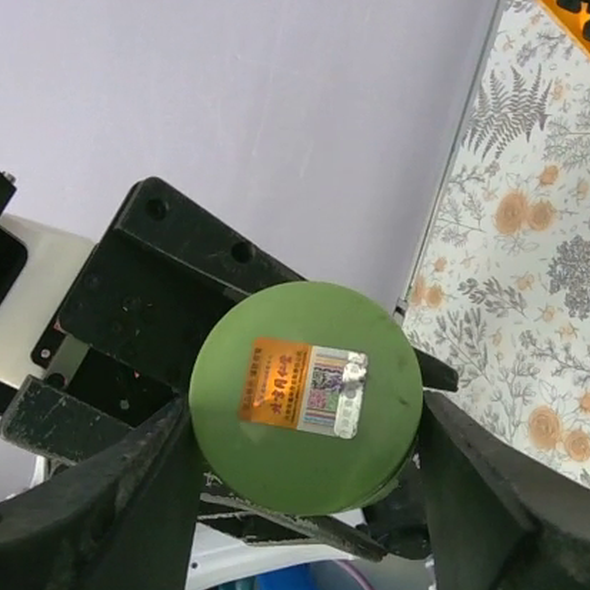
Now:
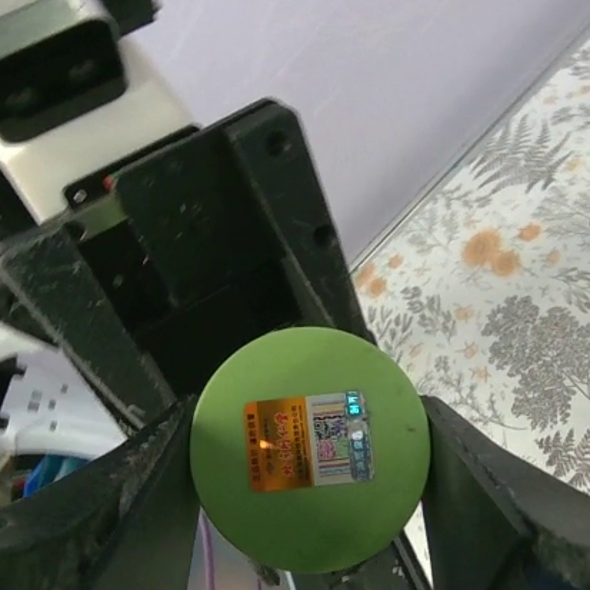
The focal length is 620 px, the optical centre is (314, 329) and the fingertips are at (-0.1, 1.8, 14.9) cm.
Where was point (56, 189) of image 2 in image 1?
[25, 360]
